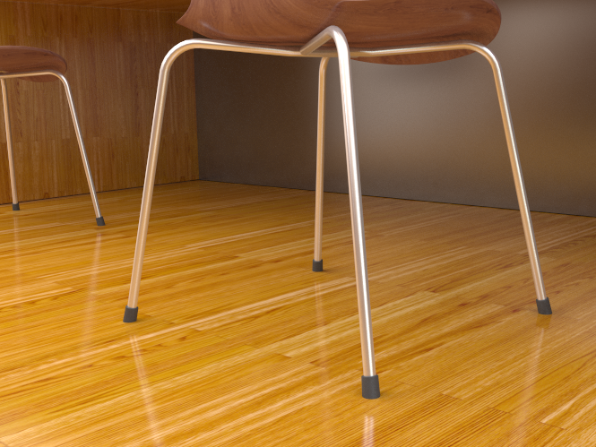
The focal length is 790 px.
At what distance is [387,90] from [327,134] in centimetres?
25

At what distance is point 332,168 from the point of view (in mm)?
2271

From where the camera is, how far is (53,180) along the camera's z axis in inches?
91.7

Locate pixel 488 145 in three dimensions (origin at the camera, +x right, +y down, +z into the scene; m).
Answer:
(0.46, -0.19, 1.90)

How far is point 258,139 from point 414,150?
1.96ft

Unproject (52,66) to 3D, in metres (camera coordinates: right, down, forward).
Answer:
(-0.55, -0.36, 1.81)

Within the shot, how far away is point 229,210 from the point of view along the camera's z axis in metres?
2.01

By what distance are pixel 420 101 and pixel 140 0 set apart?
0.86 metres

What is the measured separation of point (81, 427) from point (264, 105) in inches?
70.4

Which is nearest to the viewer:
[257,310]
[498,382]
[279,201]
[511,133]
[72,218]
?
[498,382]

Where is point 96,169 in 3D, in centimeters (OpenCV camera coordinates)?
(-61, -16, 243)

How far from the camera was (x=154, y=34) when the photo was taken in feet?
8.28

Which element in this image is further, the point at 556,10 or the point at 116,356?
the point at 556,10

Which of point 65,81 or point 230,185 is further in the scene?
point 230,185

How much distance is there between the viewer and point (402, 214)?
6.10 feet

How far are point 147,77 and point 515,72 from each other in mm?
1210

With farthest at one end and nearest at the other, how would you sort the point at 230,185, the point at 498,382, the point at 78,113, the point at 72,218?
1. the point at 230,185
2. the point at 78,113
3. the point at 72,218
4. the point at 498,382

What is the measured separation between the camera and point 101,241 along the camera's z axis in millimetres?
1638

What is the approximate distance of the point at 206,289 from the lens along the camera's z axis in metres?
1.21

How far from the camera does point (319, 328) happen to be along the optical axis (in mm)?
1002

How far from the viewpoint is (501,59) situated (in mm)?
1845

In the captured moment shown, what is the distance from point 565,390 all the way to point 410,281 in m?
0.46
